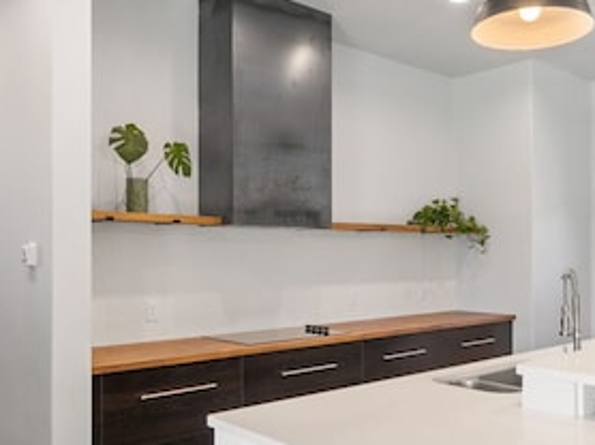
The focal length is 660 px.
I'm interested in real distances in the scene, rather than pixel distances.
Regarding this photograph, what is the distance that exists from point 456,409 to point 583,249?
410cm

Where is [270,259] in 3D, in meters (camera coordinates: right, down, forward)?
(-0.18, 0.25, 4.28)

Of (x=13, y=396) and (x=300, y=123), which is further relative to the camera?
(x=300, y=123)

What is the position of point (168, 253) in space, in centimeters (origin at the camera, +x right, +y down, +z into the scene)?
(-75, 18, 377)

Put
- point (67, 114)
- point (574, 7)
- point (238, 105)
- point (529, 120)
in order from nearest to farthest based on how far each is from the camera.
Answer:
point (574, 7), point (67, 114), point (238, 105), point (529, 120)

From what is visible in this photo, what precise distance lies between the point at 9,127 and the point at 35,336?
39.9 inches

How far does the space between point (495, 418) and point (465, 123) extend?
4022 mm

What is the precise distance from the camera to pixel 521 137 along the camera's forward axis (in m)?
5.12

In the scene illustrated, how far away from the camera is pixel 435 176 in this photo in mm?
5449

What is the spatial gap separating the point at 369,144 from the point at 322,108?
38.2 inches

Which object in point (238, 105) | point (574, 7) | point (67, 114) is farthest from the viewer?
point (238, 105)

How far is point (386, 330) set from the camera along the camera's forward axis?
4.09m

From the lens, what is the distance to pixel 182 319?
380 cm

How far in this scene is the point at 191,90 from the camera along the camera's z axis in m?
3.96

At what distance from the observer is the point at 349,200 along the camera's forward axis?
4864 mm

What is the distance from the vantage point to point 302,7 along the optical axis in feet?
13.2

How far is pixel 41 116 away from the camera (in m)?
2.78

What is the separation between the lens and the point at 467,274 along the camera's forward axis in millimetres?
5470

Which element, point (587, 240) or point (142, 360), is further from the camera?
point (587, 240)

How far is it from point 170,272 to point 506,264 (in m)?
2.73

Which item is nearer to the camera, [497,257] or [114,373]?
[114,373]

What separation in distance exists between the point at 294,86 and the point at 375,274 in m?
1.67

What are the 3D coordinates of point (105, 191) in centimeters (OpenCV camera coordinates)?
(-104, -16, 357)
